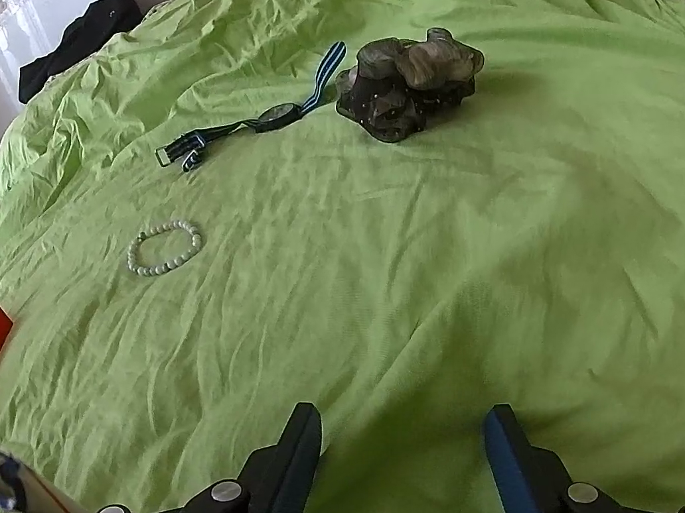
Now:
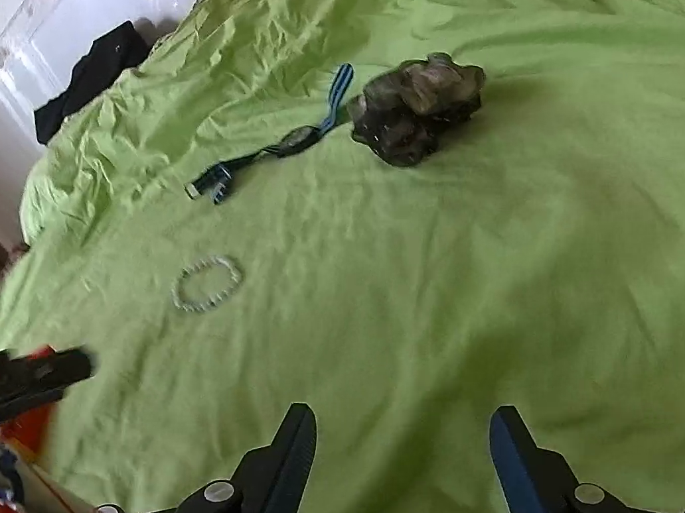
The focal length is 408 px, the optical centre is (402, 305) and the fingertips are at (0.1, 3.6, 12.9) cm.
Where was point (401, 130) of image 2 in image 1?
[391, 101]
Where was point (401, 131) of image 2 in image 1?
[391, 103]
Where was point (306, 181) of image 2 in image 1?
[283, 154]
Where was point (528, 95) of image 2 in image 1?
[523, 88]
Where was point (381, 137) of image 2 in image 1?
[369, 107]
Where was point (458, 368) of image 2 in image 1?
[435, 345]
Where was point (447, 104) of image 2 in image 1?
[442, 81]
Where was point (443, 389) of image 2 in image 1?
[416, 368]
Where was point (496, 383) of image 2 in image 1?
[478, 363]
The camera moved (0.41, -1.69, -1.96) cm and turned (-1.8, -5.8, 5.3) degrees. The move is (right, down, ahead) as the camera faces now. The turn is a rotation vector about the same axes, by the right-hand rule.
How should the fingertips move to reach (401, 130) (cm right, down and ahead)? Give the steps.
Same point in image 1: (391, 101)
Lens distortion: too large to triangulate
Depth: about 22.8 cm
Right of the camera: about 0.0 cm
Down from the camera: about -10.5 cm
Offset = (right, down, depth) - fingertips = (0.0, -10.5, 22.8) - (0.1, 3.6, 12.9) = (-0.1, -14.1, 9.9) cm
Is that point where the fingertips would close? no
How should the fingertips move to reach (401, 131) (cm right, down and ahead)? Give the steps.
Same point in image 1: (391, 103)
Lens distortion: too large to triangulate
Depth: about 22.8 cm
Right of the camera: about 0.0 cm
Down from the camera: about -10.4 cm
Offset = (right, down, depth) - fingertips = (0.0, -10.4, 22.8) - (0.1, 3.6, 12.9) = (-0.1, -14.0, 9.9) cm
Is that point where the fingertips would close? no
